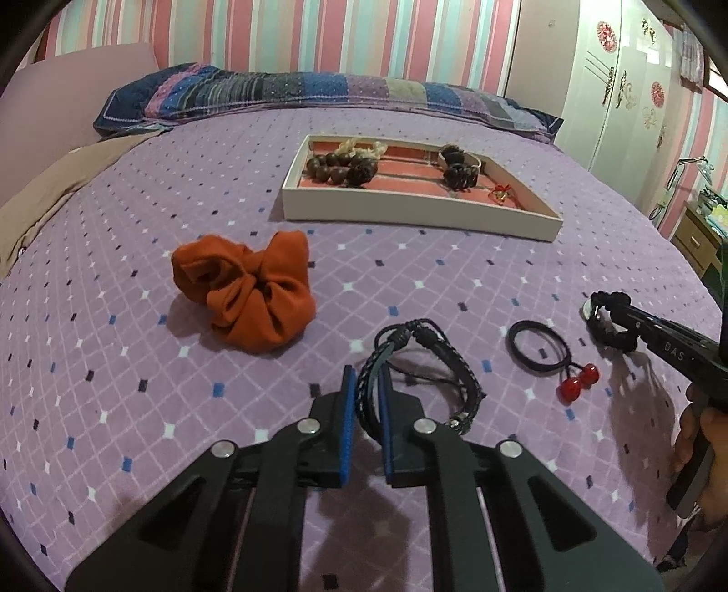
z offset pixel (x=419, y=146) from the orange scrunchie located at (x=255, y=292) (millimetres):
285
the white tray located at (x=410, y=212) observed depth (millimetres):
266
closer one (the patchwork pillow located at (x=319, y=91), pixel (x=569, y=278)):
pixel (x=569, y=278)
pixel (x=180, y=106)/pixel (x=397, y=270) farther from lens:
pixel (x=180, y=106)
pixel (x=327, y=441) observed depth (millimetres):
70
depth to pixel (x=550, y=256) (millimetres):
273
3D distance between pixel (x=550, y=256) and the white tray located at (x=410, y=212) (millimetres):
175
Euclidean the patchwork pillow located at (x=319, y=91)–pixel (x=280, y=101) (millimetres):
148
